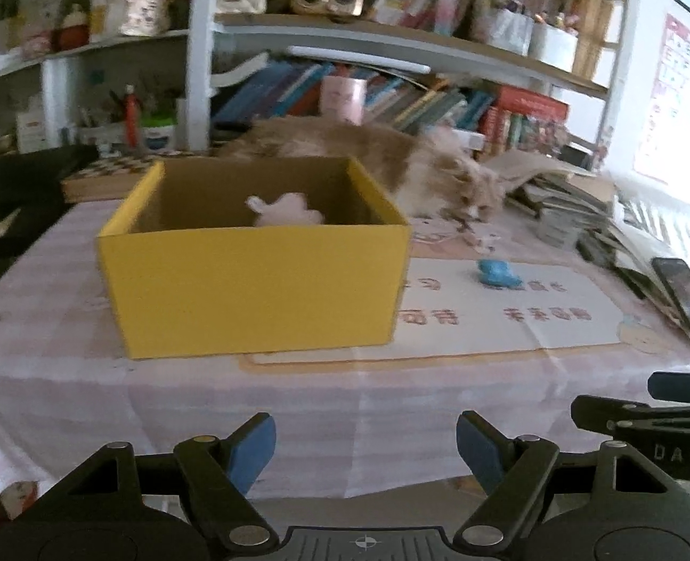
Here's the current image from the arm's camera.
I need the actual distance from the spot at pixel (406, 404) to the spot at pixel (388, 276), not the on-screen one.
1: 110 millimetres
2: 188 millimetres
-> 1
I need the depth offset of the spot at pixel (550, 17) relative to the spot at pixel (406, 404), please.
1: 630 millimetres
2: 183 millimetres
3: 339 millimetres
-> 3
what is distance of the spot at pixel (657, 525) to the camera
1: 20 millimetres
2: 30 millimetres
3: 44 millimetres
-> 3
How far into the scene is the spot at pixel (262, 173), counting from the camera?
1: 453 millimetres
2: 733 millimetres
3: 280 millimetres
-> 1
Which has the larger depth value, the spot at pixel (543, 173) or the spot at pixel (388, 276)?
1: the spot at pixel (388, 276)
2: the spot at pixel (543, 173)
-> 2
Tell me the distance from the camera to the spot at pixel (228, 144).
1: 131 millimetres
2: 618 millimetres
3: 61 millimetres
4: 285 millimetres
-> 2
